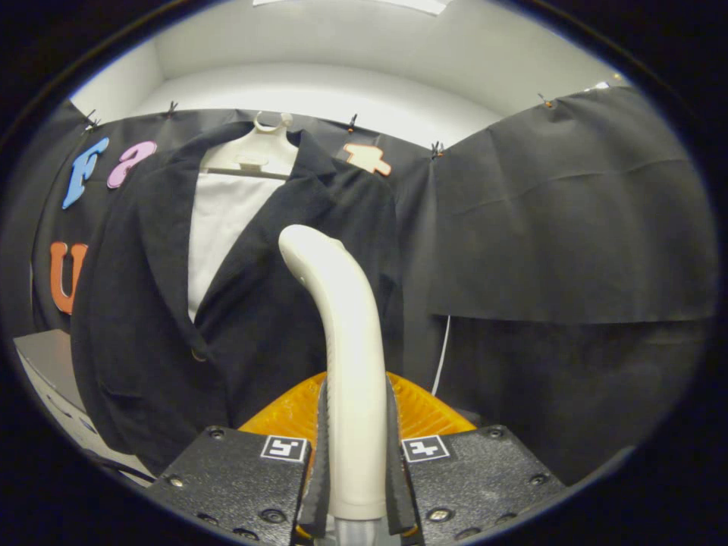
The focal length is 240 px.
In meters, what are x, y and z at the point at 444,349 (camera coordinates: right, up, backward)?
(0.299, -0.325, -0.836)

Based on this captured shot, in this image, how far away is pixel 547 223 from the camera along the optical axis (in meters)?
0.439

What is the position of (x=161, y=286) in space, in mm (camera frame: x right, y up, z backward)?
(-187, -13, -166)

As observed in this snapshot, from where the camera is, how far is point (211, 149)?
0.829ft

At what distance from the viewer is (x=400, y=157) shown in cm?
90.6

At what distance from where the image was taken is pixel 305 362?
0.763 ft

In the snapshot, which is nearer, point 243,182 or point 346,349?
point 346,349

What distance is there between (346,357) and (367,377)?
0.047ft

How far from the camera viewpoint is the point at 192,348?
18.1 centimetres

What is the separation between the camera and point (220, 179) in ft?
0.779

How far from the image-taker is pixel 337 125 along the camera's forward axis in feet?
2.675

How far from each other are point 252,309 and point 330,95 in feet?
3.739

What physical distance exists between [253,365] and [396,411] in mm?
178

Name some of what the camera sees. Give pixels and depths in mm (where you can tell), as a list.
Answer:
- jacket (233,303): 218 mm
- steamer (343,348): 109 mm
- white shirt (221,227): 231 mm
- white hanger (255,155)

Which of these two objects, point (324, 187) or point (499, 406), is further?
point (499, 406)

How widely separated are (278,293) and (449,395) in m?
0.814

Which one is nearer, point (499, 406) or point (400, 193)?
point (499, 406)

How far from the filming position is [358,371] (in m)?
0.102
